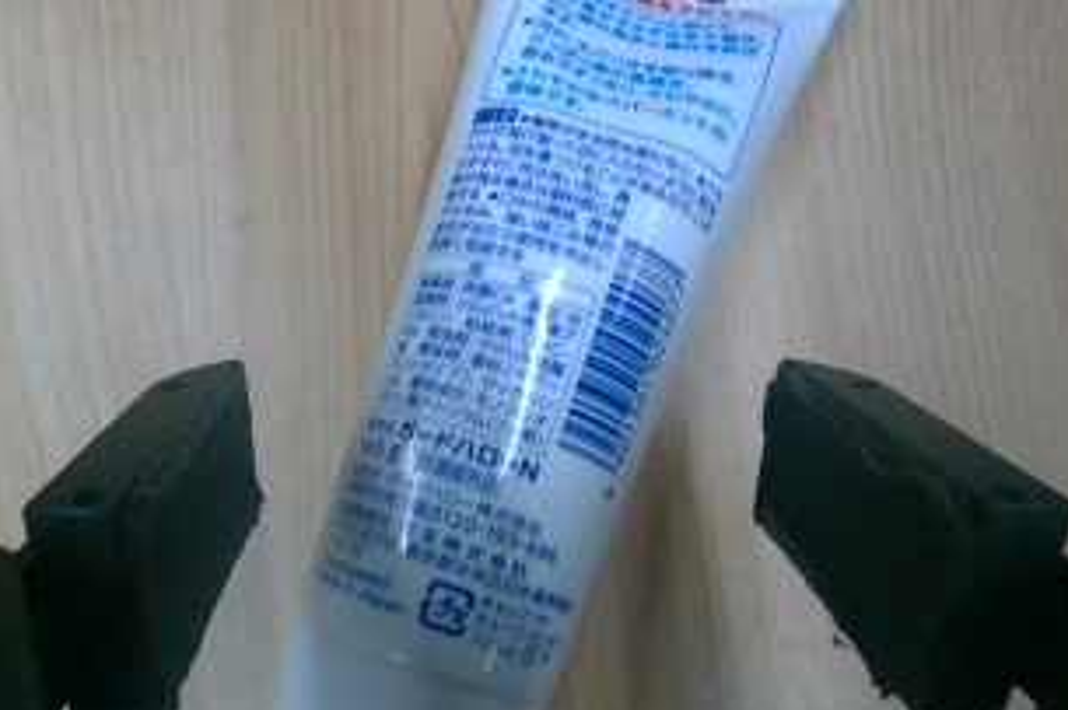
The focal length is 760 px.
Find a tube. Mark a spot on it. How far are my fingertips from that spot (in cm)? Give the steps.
Where the fingertips would meet: pixel (524, 463), depth ≈ 11.2 cm
Tube: pixel (537, 403), depth ≈ 10.8 cm
Forward = object depth - fingertip depth = 10.8 - 11.2 = -0.4 cm
Right of the fingertips ≈ 0.2 cm
Down from the fingertips ≈ -0.9 cm
Straight-line distance = √(forward² + right² + down²) = √((-0.4)² + 0.2² + (-0.9)²) = 1.0 cm
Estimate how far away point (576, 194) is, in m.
0.113
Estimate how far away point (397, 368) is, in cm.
11.6
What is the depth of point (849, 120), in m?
0.133
